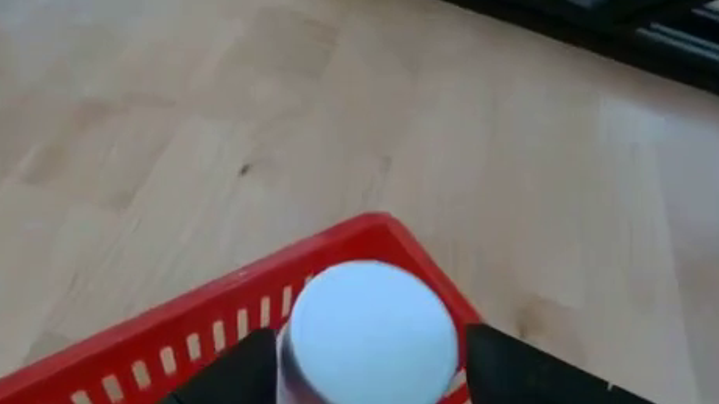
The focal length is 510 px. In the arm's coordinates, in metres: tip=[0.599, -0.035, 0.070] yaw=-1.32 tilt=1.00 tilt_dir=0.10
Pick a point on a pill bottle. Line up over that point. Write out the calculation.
Pill bottle: at (367, 376)
Spot straight below the gripper: (367, 341)
Offset right in the image ≈ -0.003 m
Offset up in the image ≈ -0.012 m
Image right, in the arm's axes = (cos(yaw), sin(yaw)) = (cos(-1.32), sin(-1.32)) = (0.248, -0.969)
Image up, in the arm's axes = (-sin(yaw), cos(yaw)) = (0.969, 0.248)
Move = offset right · image right + offset up · image up = -0.003 · (0.248, -0.969) + (-0.012) · (0.969, 0.248) = (-0.012, 0.000) m
Target = tip + move = (0.599, -0.035) + (-0.012, 0.000) = (0.587, -0.035) m
Distance to move = √((-0.012)² + 0.000²) = 0.012 m
Lined up to begin with (within 0.02 m)? 0.012 < 0.02, so yes
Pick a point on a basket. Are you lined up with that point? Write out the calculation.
Basket: at (192, 342)
Spot straight below the gripper: (367, 341)
Offset right in the image ≈ -0.037 m
Offset up in the image ≈ 0.007 m
Image right, in the arm's axes = (cos(yaw), sin(yaw)) = (cos(-1.32), sin(-1.32)) = (0.248, -0.969)
Image up, in the arm's axes = (-sin(yaw), cos(yaw)) = (0.969, 0.248)
Move = offset right · image right + offset up · image up = -0.037 · (0.248, -0.969) + 0.007 · (0.969, 0.248) = (-0.002, 0.038) m
Target = tip + move = (0.599, -0.035) + (-0.002, 0.038) = (0.597, 0.003) m
Distance to move = √((-0.002)² + 0.038²) = 0.038 m
Lined up (within 0.02 m)? 0.038 ≥ 0.02, so no
